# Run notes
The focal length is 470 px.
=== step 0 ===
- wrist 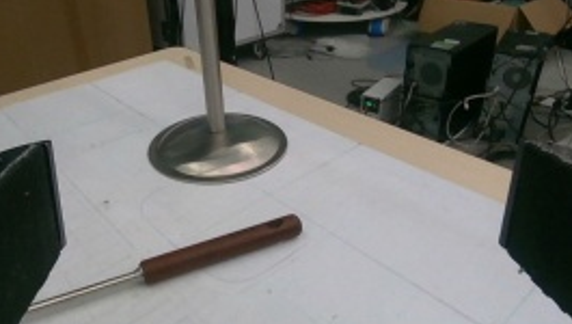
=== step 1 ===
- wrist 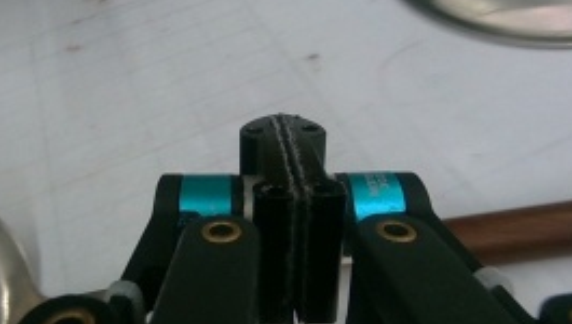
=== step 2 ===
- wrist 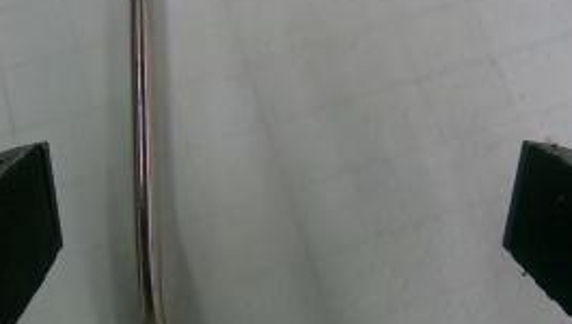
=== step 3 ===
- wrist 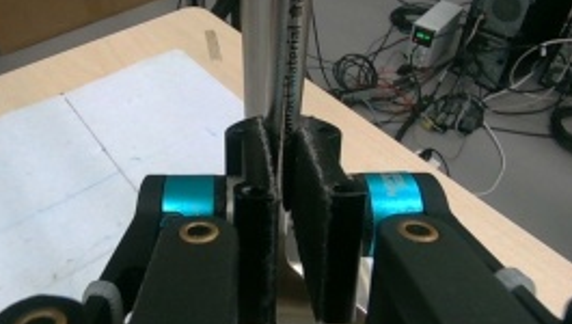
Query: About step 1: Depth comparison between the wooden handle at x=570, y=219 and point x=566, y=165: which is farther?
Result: point x=566, y=165
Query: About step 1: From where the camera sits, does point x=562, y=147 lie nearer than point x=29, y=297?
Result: No.
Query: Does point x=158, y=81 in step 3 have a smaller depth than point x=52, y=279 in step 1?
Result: No.
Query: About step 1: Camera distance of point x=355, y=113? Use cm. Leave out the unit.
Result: 20.9
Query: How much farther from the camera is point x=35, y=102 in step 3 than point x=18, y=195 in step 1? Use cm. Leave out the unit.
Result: 24.3
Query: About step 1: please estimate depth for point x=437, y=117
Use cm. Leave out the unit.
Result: 20.5
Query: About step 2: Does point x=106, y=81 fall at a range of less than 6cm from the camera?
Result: No.
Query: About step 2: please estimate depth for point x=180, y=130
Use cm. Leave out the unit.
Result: 13.2
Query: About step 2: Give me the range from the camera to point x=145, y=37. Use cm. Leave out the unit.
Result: 13.3
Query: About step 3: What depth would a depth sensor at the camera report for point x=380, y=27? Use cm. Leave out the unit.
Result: 183.2
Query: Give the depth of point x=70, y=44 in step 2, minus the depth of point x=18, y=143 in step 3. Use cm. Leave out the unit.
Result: -24.8
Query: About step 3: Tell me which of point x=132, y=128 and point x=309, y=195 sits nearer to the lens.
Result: point x=309, y=195
